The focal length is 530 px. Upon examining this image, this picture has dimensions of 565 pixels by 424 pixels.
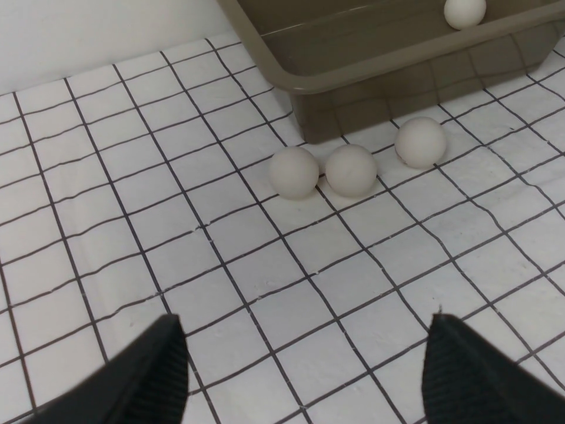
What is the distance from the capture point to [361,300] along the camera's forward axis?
0.373 m

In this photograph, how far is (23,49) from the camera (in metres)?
0.504

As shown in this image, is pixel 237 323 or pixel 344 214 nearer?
pixel 237 323

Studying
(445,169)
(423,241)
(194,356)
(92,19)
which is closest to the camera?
(194,356)

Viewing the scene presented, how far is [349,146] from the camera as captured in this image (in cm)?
41.5

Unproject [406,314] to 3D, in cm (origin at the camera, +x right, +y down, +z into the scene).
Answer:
(8.6, 7.1, 36.6)

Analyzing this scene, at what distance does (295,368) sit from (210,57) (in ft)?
1.130

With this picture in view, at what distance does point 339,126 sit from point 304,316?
173 mm

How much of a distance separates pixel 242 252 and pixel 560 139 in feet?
0.970

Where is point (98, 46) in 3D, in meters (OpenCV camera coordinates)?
(-0.180, -0.162, 0.530)

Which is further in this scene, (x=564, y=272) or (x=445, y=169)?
(x=445, y=169)

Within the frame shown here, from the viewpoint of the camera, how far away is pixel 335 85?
37.7cm

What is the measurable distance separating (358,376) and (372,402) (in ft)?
0.059

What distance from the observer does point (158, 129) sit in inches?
19.28

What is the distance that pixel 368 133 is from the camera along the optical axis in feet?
1.557

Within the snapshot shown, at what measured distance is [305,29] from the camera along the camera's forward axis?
0.561 meters

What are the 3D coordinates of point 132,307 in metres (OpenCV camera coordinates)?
(-0.106, 0.067, 0.377)

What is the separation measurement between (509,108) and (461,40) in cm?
11.9

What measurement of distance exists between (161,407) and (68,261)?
0.334 metres

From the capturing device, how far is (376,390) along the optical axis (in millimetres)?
334

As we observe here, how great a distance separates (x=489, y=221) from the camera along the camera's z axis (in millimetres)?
412

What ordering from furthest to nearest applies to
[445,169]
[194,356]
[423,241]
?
[445,169]
[423,241]
[194,356]

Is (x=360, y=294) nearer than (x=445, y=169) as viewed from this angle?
Yes
